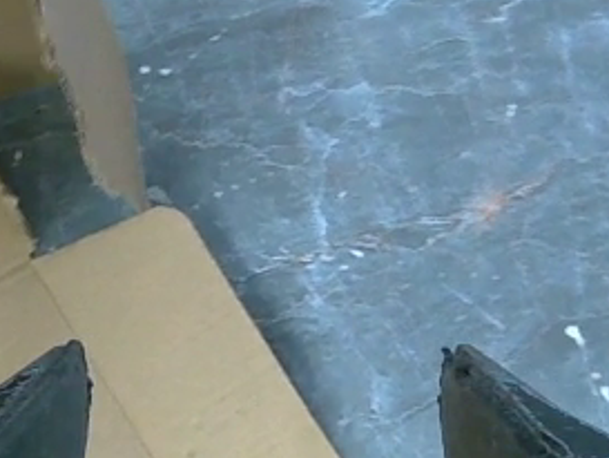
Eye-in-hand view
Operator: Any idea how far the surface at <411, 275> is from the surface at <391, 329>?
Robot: 0.8 inches.
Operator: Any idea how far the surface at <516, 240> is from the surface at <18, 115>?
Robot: 7.4 inches.
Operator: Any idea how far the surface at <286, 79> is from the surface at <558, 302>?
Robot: 5.1 inches.
